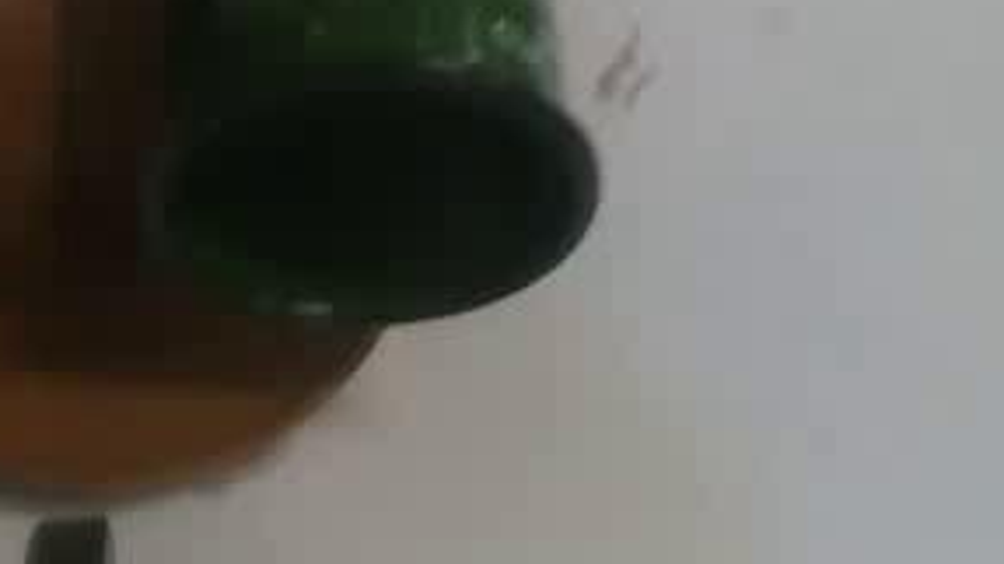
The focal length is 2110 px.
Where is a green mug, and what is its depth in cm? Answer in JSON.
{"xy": [376, 159], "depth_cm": 45.4}
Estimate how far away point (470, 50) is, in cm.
38.7
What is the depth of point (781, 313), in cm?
51.9
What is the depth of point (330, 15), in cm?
38.7
